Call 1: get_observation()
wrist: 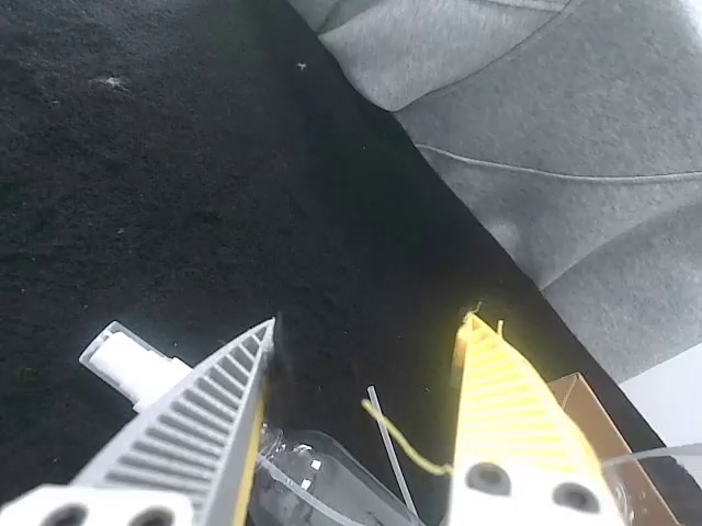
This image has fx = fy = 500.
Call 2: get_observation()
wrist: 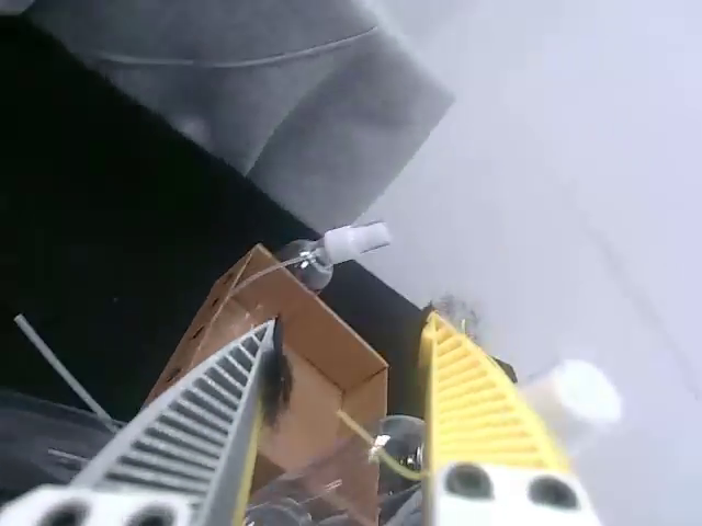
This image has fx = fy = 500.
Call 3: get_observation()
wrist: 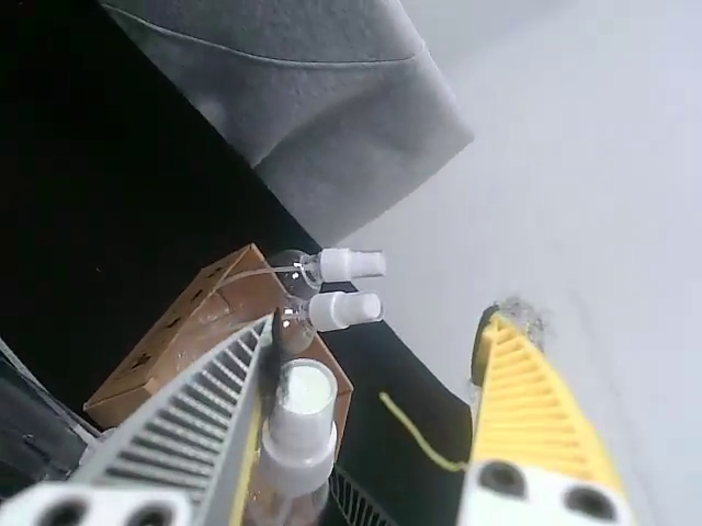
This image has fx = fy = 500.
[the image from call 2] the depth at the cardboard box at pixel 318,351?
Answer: 41.0 cm
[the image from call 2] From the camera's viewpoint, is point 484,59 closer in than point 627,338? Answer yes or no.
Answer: No
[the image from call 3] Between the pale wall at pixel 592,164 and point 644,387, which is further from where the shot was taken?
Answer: The pale wall at pixel 592,164
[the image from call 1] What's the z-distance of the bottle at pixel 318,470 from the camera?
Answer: 18.1 cm
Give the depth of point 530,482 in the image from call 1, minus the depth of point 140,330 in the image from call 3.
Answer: -23.8 cm
